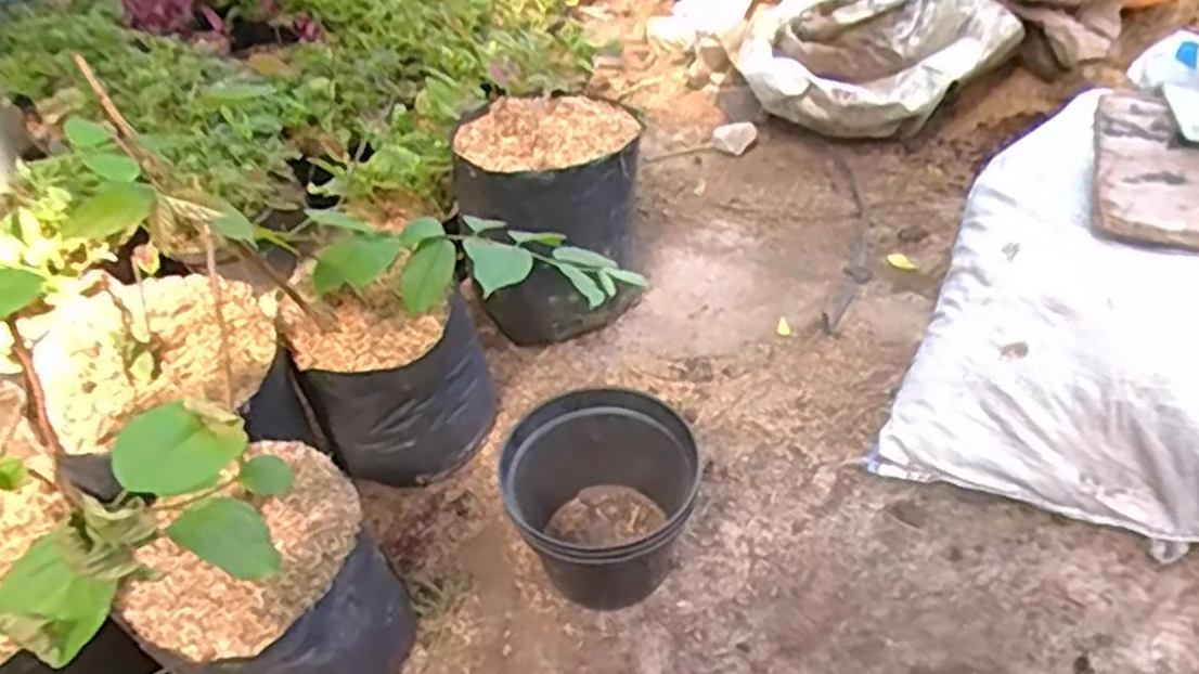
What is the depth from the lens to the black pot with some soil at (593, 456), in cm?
79.9
